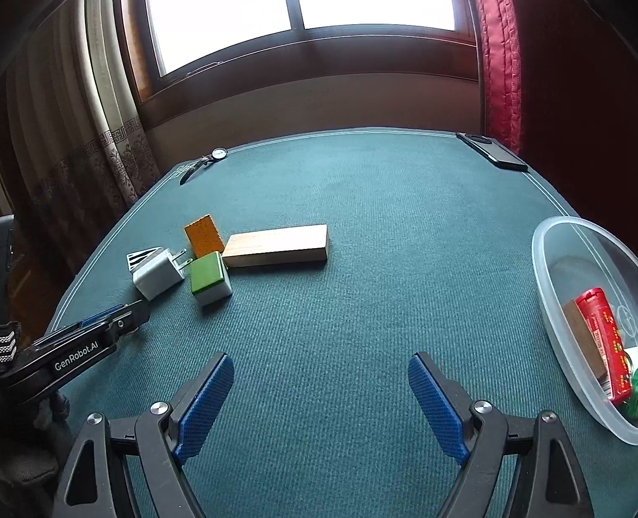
* **pixel (487, 93) camera range:** 41.4 cm
* **farther from viewpoint the phone located at (492, 152) vs pixel (220, 232):** the phone located at (492, 152)
* **pixel (157, 267) z distance from camera:** 19.6 cm
* **depth at pixel (311, 317):** 17.1 cm
* **z offset pixel (250, 239) from pixel (469, 267):** 3.9 cm
* **pixel (522, 246) range from camera:** 19.1 cm
* **est. distance pixel (487, 93) to the phone located at (492, 152):** 23.7 cm
